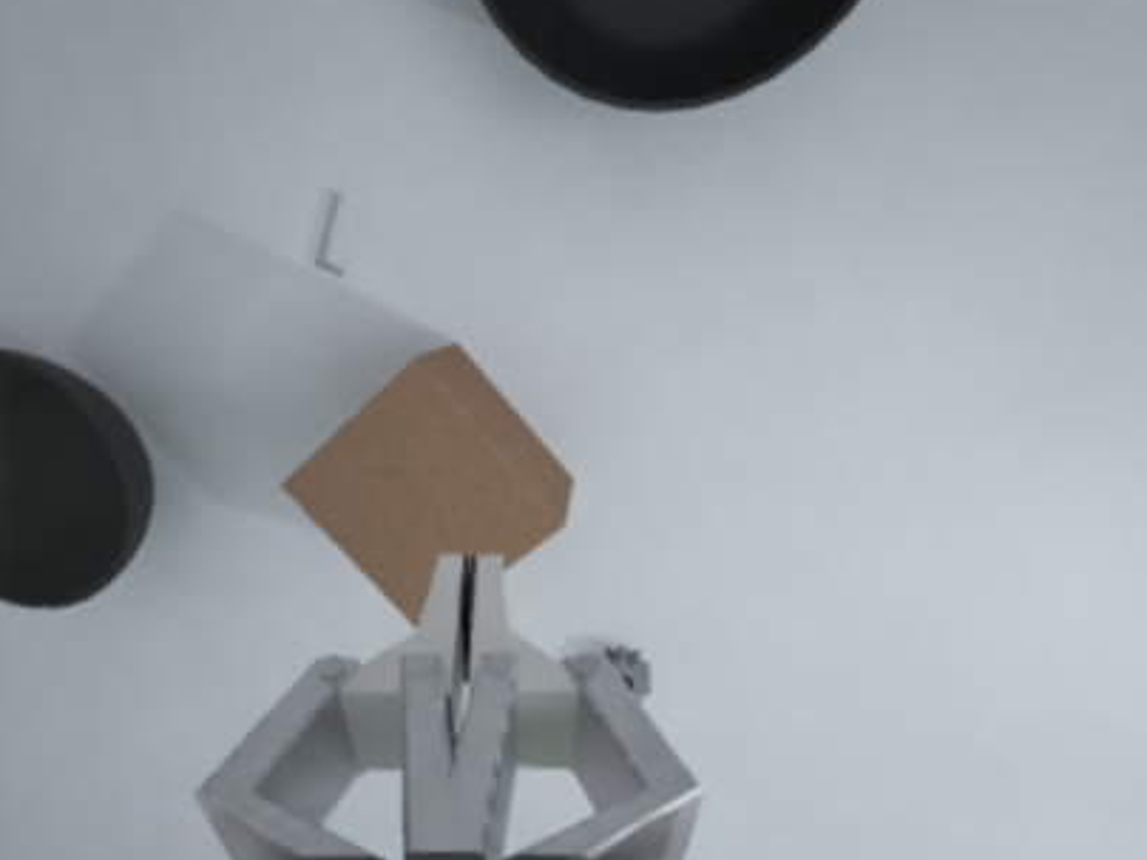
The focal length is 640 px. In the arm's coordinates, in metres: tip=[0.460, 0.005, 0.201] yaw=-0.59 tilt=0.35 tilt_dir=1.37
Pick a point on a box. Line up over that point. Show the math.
Box: pixel (432, 478)
Where the gripper would land: (547, 429)
Error right in the image ≈ -0.039 m
Error up in the image ≈ -0.006 m
Image right, in the arm's axes = (cos(yaw), sin(yaw)) = (cos(-0.59), sin(-0.59)) = (0.831, -0.556)
Image up, in the arm's axes = (-sin(yaw), cos(yaw)) = (0.556, 0.831)
Move = error right × image right + error up × image up = -0.039 × (0.831, -0.556) + (-0.006) × (0.556, 0.831) = (-0.036, 0.017) m
Target = tip + move = (0.460, 0.005) + (-0.036, 0.017) = (0.424, 0.022) m
Length of the move = √((-0.036)² + 0.017²) = 0.040 m
Lined up before the move (within 0.02 m)? 0.040 ≥ 0.02, so no
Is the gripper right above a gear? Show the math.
Gear: pixel (631, 668)
Where the gripper would land: (547, 429)
Error right in the image ≈ 0.045 m
Error up in the image ≈ -0.121 m
Image right, in the arm's axes = (cos(yaw), sin(yaw)) = (cos(-0.59), sin(-0.59)) = (0.831, -0.556)
Image up, in the arm's axes = (-sin(yaw), cos(yaw)) = (0.556, 0.831)
Move = error right × image right + error up × image up = 0.045 × (0.831, -0.556) + (-0.121) × (0.556, 0.831) = (-0.030, -0.126) m
Target = tip + move = (0.460, 0.005) + (-0.030, -0.126) = (0.430, -0.121) m
Length of the move = √((-0.030)² + (-0.126)²) = 0.130 m
Lined up (within 0.02 m)? 0.130 ≥ 0.02, so no
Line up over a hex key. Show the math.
Hex key: pixel (327, 239)
Where the gripper would land: (547, 429)
Error right in the image ≈ -0.101 m
Error up in the image ≈ 0.086 m
Image right, in the arm's axes = (cos(yaw), sin(yaw)) = (cos(-0.59), sin(-0.59)) = (0.831, -0.556)
Image up, in the arm's axes = (-sin(yaw), cos(yaw)) = (0.556, 0.831)
Move = error right × image right + error up × image up = -0.101 × (0.831, -0.556) + 0.086 × (0.556, 0.831) = (-0.036, 0.128) m
Target = tip + move = (0.460, 0.005) + (-0.036, 0.128) = (0.424, 0.133) m
Length of the move = √((-0.036)² + 0.128²) = 0.133 m
Lined up before the move (within 0.02 m)? 0.133 ≥ 0.02, so no
